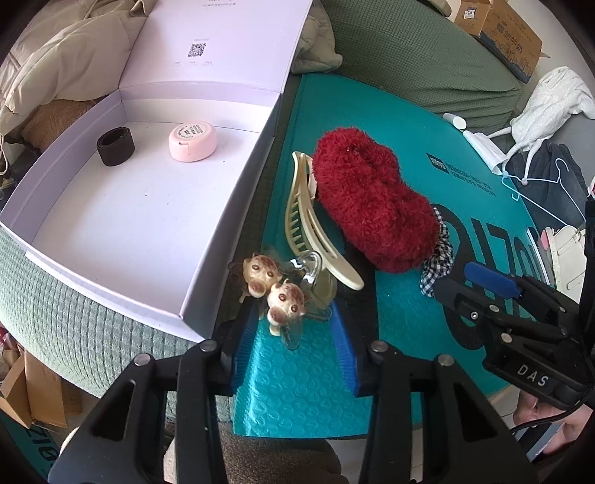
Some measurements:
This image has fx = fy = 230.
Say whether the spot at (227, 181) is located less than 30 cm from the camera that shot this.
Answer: Yes
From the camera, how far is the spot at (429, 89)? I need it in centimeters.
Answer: 48.1 cm
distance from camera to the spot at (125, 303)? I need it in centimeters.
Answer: 8.1 cm
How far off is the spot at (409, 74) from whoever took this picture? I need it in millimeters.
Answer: 457 mm
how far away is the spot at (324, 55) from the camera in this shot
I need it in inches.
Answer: 15.2 in
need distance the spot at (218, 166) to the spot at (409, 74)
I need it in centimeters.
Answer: 61.7 cm
